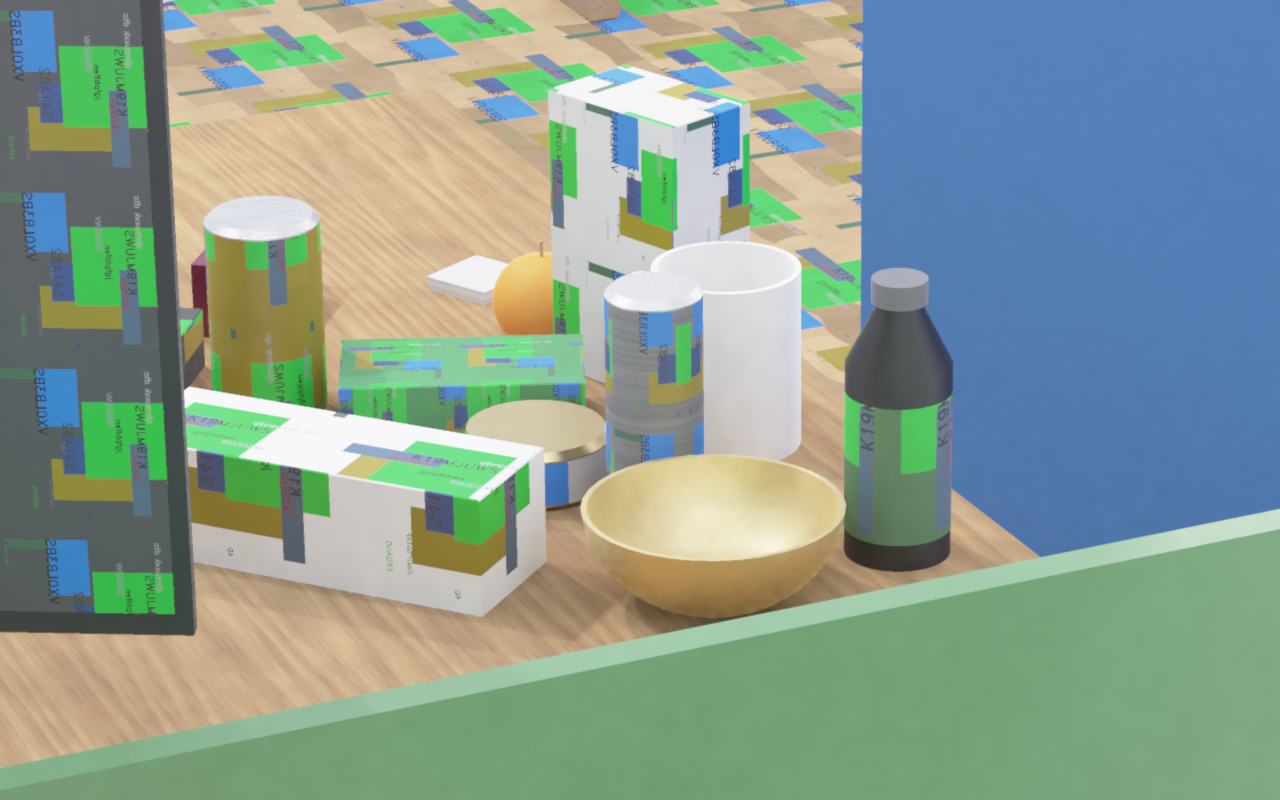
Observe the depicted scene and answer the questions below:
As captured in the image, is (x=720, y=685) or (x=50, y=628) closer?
(x=720, y=685)

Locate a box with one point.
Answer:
(362, 503)

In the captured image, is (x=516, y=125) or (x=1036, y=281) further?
(x=516, y=125)

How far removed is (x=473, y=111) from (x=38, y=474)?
3.52 m

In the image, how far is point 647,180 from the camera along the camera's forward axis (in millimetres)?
2555

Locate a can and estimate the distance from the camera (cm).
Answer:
(653, 368), 239.4 cm

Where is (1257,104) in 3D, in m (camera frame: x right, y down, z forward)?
(0.383, -0.183, 2.785)

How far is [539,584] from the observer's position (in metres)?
2.37

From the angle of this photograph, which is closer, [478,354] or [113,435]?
[113,435]

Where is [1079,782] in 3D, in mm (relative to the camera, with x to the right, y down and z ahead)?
(207, 180, 2118)

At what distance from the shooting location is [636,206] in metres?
2.57

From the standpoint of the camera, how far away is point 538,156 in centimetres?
545.8

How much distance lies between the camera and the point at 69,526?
2.13 meters

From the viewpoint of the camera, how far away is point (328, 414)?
241.9 centimetres

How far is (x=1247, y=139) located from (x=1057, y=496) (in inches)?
15.90

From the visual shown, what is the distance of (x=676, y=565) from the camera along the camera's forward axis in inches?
89.85

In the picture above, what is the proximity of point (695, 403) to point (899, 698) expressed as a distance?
392mm

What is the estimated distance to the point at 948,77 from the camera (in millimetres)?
3171

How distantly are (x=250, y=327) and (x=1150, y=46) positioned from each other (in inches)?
26.74
